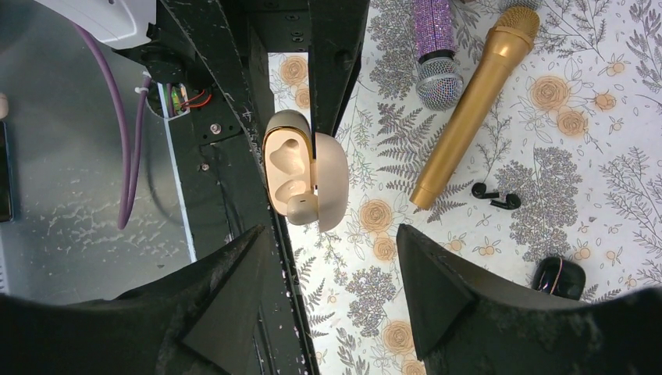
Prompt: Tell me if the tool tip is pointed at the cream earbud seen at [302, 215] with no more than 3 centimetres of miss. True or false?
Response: True

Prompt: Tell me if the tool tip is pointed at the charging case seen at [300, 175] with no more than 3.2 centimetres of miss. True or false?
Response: True

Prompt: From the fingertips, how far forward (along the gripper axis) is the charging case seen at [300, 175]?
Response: Approx. 2.9 centimetres

